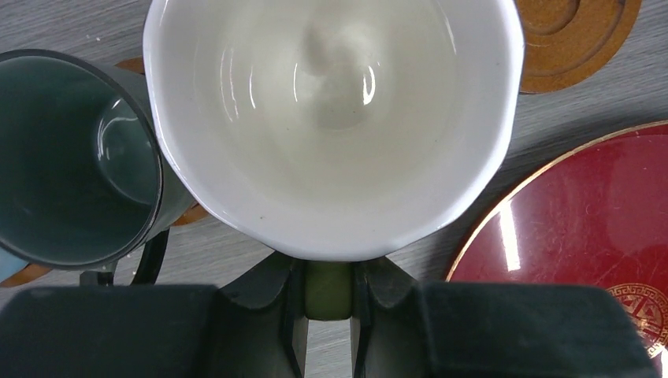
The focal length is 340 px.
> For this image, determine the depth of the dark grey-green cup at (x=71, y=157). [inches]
7.6 inches
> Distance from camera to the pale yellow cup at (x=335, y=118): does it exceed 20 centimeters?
No
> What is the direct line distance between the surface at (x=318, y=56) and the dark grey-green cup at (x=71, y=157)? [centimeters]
16.9 centimeters
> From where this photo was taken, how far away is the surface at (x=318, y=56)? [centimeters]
11.0 centimeters
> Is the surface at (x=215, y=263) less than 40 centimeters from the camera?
Yes
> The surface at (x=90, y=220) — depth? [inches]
7.1 inches
